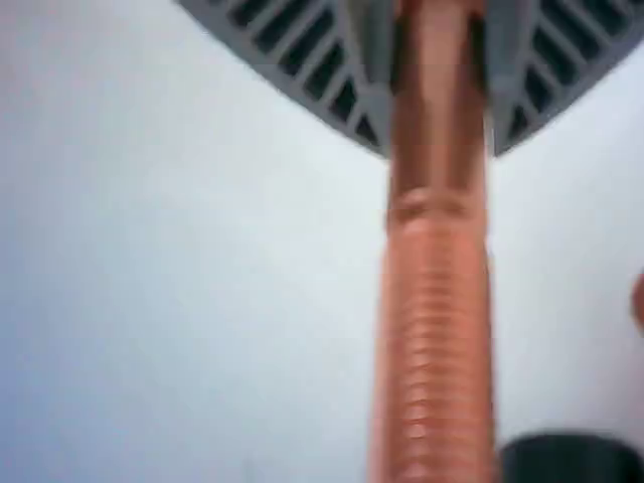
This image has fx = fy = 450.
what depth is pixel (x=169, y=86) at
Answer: I'd say 14.4 cm.
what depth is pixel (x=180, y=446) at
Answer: I'd say 22.9 cm.
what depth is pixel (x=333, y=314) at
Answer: I'd say 18.7 cm.
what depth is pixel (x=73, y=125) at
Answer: I'd say 15.1 cm.
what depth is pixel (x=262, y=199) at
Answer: I'd say 16.3 cm.
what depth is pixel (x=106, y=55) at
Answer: I'd say 14.0 cm.
